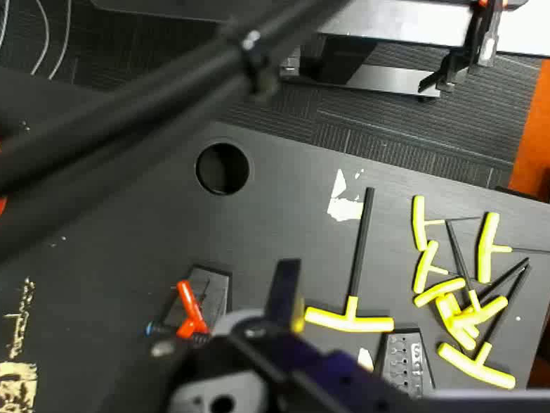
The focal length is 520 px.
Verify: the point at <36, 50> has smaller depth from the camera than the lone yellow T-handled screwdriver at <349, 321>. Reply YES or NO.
NO
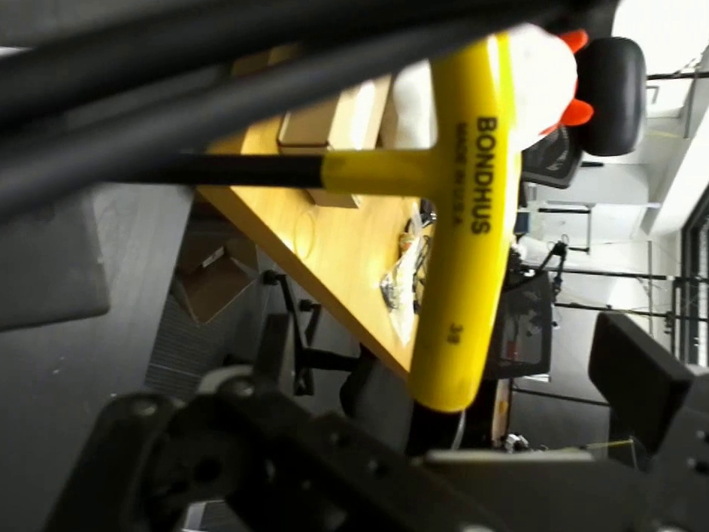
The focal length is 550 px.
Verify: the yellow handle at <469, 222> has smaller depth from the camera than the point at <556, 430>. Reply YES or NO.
YES
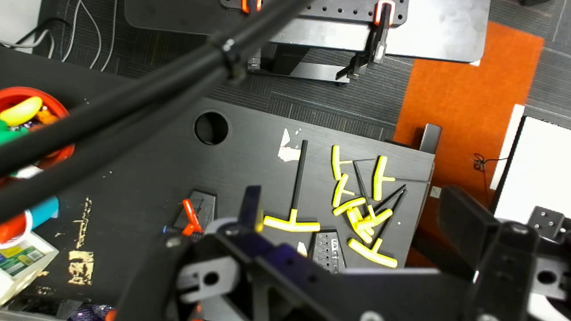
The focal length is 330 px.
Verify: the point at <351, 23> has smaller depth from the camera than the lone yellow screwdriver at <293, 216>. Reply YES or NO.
YES
